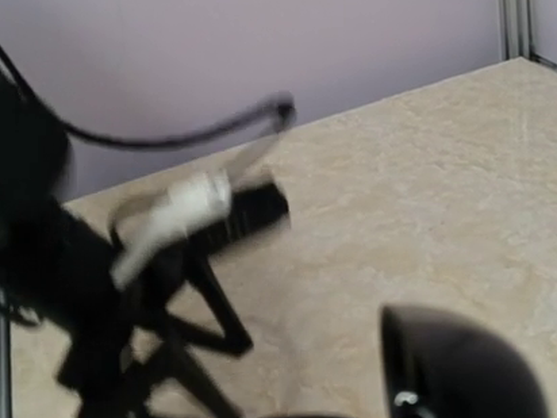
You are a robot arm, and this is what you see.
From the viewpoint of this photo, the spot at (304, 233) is 64.2cm away.
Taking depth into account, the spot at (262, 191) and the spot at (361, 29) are 59.3cm apart.
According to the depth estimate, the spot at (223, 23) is 81.6cm from the camera.
